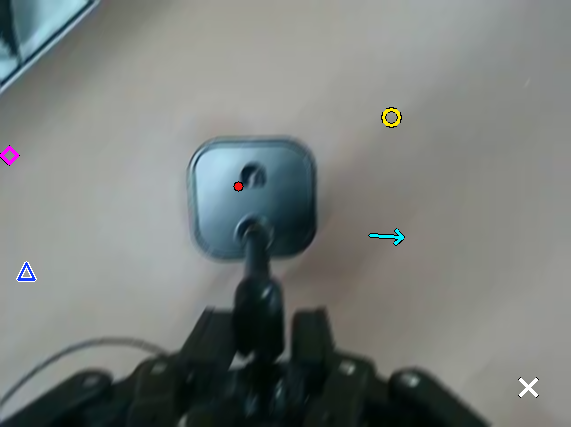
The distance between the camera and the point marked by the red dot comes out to 341mm.
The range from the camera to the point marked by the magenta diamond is 339mm.
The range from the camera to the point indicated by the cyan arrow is 376mm.
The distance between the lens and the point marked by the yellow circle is 362mm.
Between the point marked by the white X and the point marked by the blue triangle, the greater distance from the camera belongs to the point marked by the white X.
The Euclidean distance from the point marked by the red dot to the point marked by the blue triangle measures 236mm.
